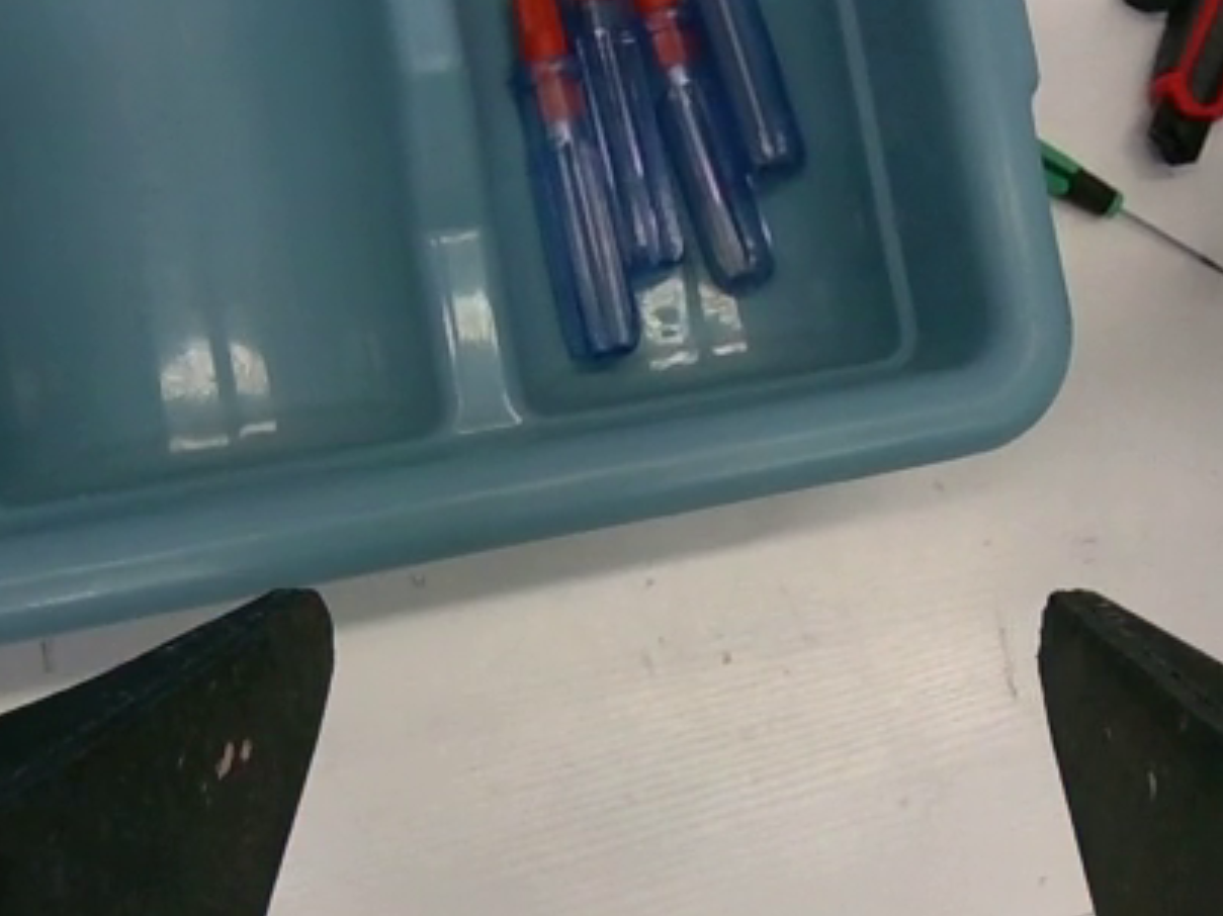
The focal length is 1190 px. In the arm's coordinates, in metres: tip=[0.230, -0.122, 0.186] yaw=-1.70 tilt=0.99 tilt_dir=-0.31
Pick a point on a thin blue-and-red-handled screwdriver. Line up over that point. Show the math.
Thin blue-and-red-handled screwdriver: at (559, 131)
Where the gripper would land: (535, 599)
Error right in the image ≈ 0.003 m
Error up in the image ≈ 0.124 m
Image right, in the arm's axes = (cos(yaw), sin(yaw)) = (cos(-1.70), sin(-1.70)) = (-0.129, -0.992)
Image up, in the arm's axes = (-sin(yaw), cos(yaw)) = (0.992, -0.129)
Move = error right × image right + error up × image up = 0.003 × (-0.129, -0.992) + 0.124 × (0.992, -0.129) = (0.123, -0.019) m
New position = tip + move = (0.230, -0.122) + (0.123, -0.019) = (0.353, -0.141) m
Length of the move = √(0.123² + (-0.019)²) = 0.124 m
Lined up before moving (within 0.02 m)? 0.124 ≥ 0.02, so no
